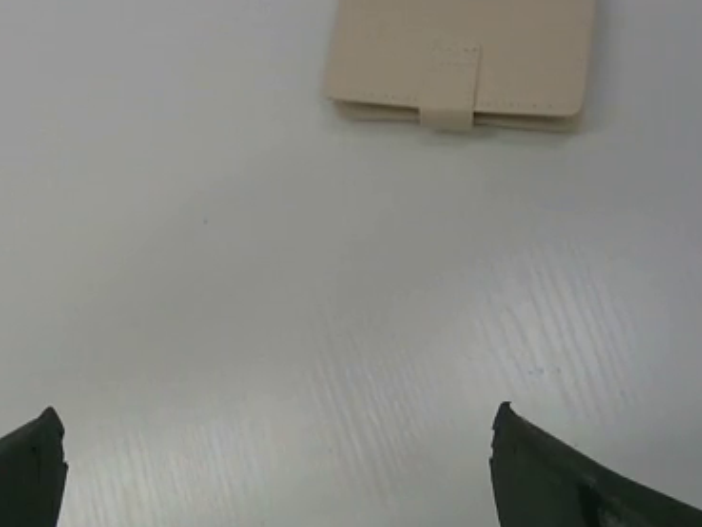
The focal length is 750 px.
<question>How far sideways must you move the gripper to be aligned with the card holder near (x=455, y=46)?</question>
<answer>69 mm right</answer>
<question>In this picture, how far from the camera is the card holder near (x=455, y=46)?</question>
<answer>303 mm</answer>
